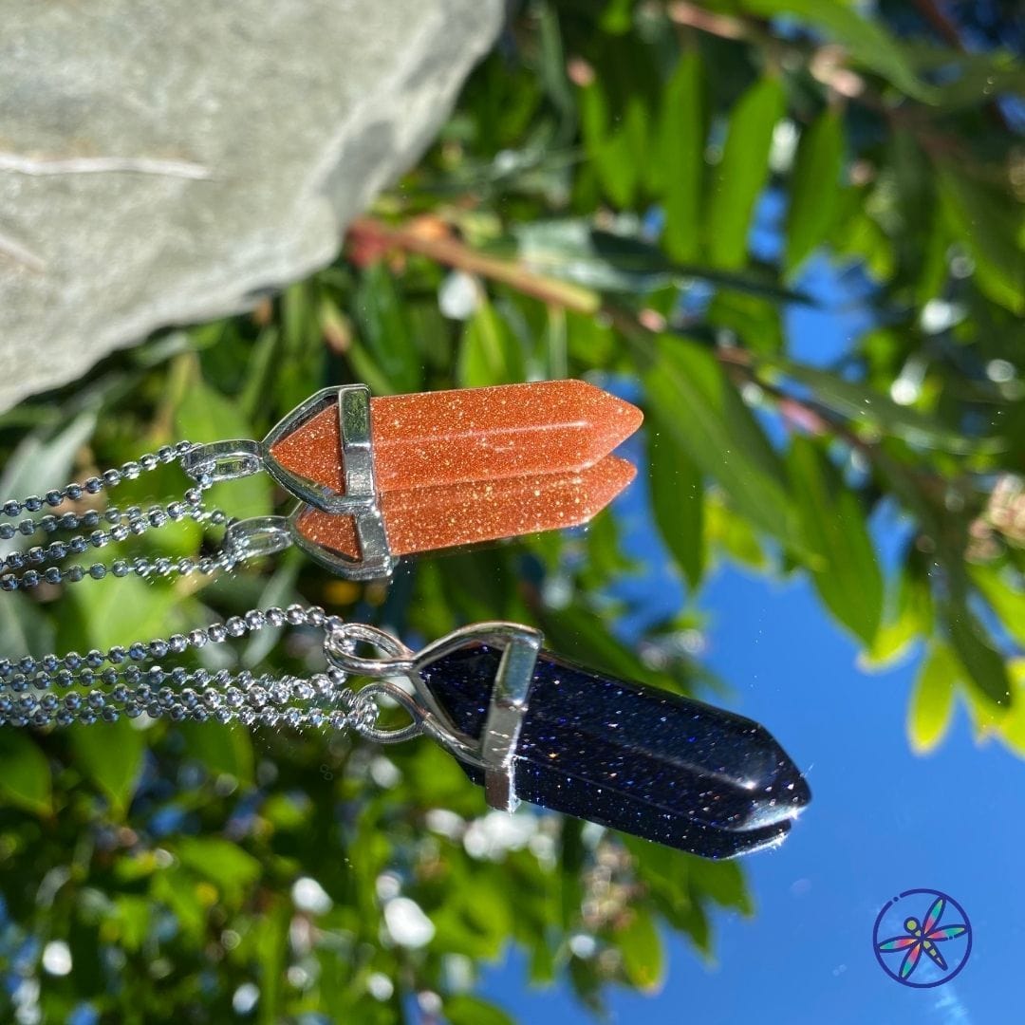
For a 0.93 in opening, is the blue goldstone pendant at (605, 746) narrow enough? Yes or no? yes
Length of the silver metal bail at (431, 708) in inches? It comes to about 0.7 in.
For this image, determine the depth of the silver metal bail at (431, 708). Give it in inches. Looks like 5.3 in.
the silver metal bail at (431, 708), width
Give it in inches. 0.4 in
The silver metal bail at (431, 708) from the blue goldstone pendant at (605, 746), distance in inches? It comes to 0.6 in.
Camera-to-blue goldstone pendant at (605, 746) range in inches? Somewhere near 5.1 in.
